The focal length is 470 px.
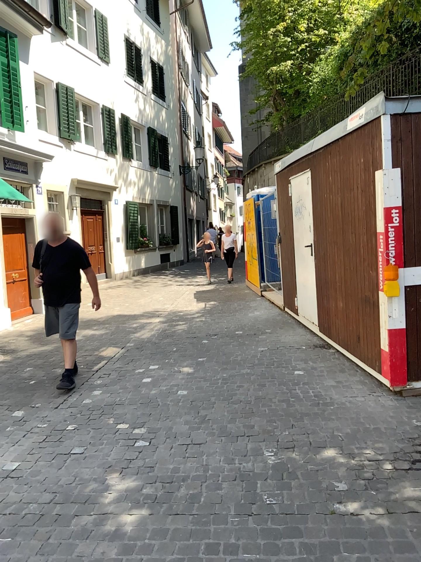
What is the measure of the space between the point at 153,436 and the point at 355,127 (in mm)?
3088

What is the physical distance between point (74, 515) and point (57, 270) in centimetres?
280

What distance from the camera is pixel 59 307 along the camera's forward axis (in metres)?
4.96

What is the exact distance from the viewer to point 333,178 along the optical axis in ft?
15.8

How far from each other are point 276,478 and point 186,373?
7.47 ft

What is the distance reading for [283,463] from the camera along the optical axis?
118 inches

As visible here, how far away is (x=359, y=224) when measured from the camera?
4.41 metres

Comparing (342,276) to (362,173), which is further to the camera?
(342,276)

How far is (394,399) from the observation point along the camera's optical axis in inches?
153

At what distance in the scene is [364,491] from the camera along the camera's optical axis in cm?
262

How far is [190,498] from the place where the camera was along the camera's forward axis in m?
2.69

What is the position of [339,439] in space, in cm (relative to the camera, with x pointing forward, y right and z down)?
(325, 89, 111)

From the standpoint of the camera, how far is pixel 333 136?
4398 mm

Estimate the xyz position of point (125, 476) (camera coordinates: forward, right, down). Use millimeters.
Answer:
(2982, -550, 1253)

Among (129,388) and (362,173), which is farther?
(129,388)

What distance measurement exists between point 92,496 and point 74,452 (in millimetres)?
643

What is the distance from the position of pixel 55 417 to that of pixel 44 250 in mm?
1738

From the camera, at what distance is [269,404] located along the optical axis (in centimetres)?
400

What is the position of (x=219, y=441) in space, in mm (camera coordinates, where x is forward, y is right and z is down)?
(3381, 57, 1167)

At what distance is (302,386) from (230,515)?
200 centimetres
